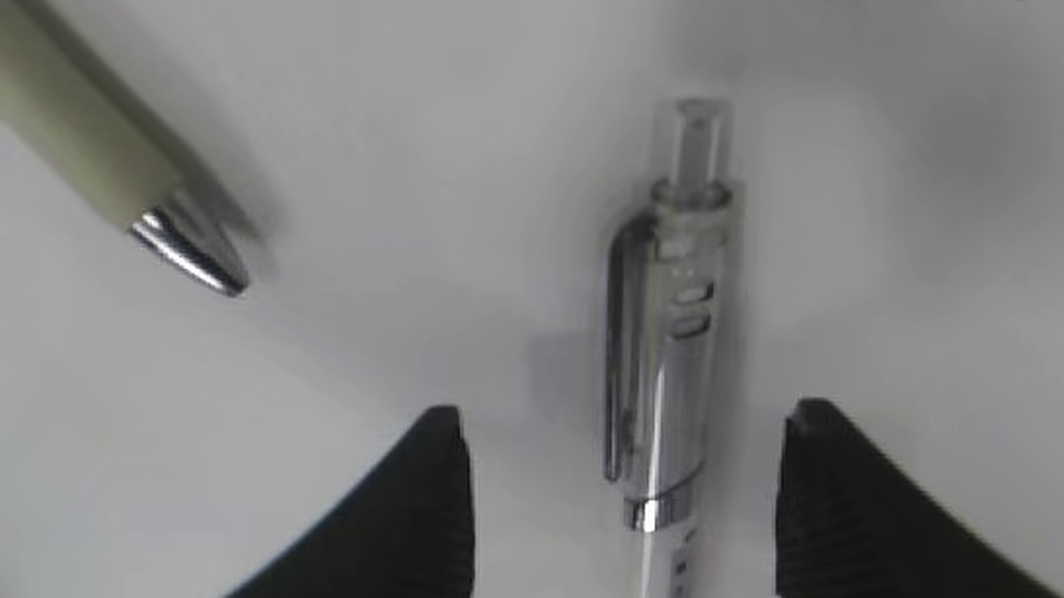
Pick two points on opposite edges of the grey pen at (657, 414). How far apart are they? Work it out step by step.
True size ≈ 1.6 cm
Opposite edges: (602, 410), (707, 419)
Apparent size = √((707 - 602)² + (419 - 410)²) = 105 px
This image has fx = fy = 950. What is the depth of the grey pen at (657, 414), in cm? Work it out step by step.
Distance = focal length · true size / apparent size = 950 · 1.6 / 105 = 14.5 cm
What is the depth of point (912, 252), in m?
0.13
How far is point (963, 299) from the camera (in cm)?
13.6
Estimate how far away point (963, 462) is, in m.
0.15
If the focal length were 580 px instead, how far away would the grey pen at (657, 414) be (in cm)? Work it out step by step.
Distance = focal length · true size / apparent size = 580 · 1.6 / 105 = 8.8 cm
